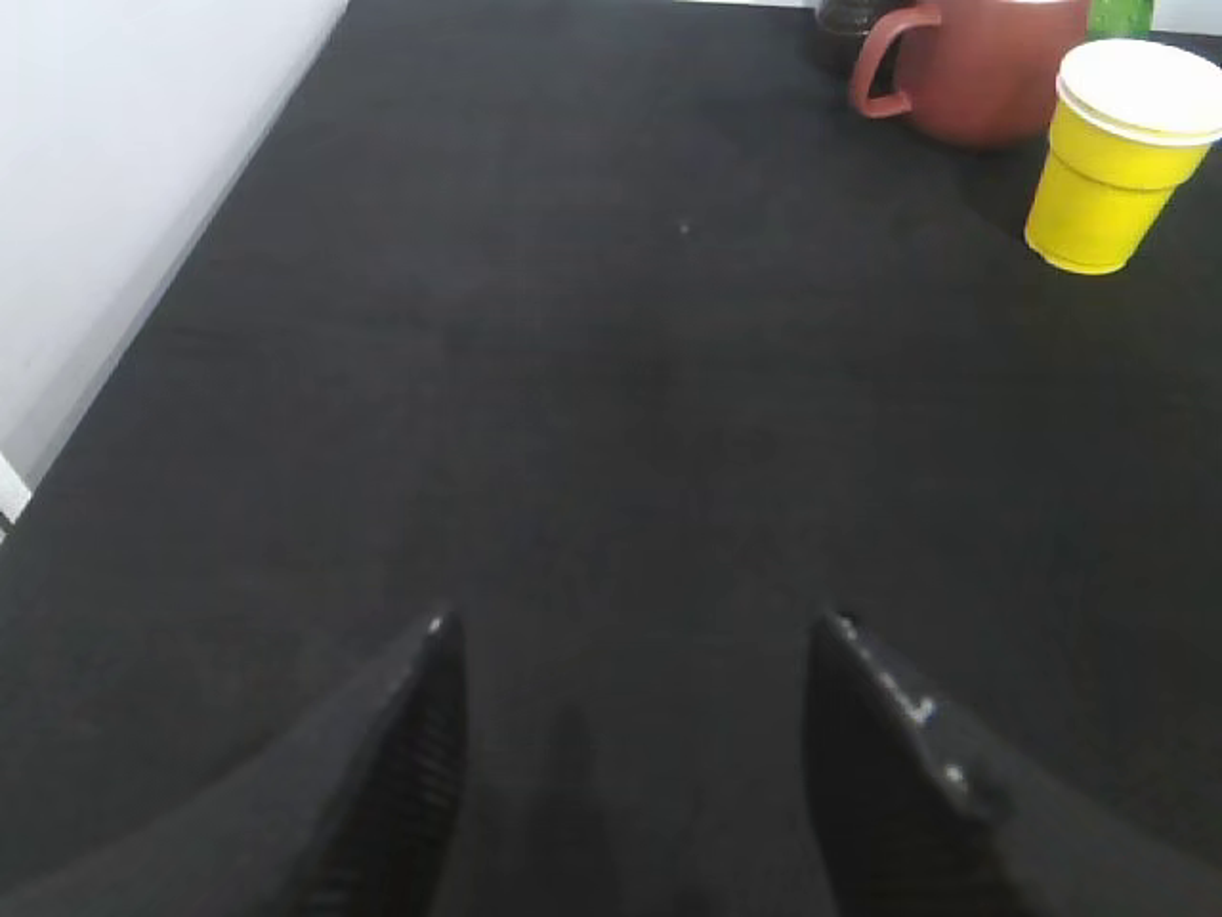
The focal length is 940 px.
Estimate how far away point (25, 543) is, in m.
0.329
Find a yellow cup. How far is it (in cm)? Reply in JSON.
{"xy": [1121, 153], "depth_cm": 38.7}
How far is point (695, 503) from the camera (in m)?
0.340
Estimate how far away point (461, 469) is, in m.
0.351
